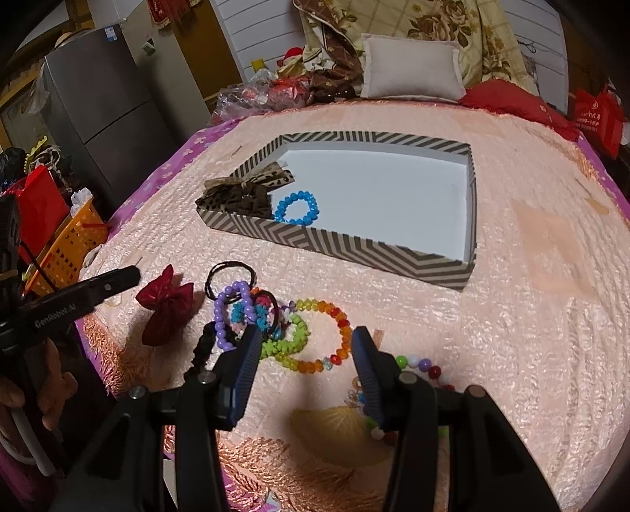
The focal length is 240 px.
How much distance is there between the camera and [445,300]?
17.1 cm

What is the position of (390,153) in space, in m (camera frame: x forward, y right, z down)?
(0.325, 0.133, -0.180)

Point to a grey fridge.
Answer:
(98, 106)

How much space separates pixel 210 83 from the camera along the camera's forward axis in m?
1.071

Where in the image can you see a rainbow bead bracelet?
(341, 321)

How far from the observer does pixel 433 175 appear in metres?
0.269

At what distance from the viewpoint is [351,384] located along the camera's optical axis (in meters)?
0.155

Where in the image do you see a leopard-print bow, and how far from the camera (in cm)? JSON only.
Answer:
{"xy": [244, 193], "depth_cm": 31.9}

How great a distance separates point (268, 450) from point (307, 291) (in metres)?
0.138

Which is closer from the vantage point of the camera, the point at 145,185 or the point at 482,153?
the point at 482,153

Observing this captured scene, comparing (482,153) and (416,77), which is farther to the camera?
(416,77)

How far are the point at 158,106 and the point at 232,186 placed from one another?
5.779 ft

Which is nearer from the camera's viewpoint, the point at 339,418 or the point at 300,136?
the point at 339,418

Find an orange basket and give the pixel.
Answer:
[75,240]

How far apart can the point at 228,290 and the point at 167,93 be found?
1.841 metres

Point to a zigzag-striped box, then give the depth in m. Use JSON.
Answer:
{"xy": [338, 245], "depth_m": 0.208}

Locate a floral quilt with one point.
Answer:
[440, 23]

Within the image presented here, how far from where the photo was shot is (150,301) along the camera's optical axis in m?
0.248

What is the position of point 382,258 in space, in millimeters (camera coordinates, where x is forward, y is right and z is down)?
(191, 64, -9)

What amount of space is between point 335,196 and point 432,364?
222 mm

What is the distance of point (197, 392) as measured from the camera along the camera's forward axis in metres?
0.067

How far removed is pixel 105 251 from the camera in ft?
1.273

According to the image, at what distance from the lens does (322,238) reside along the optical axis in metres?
0.211
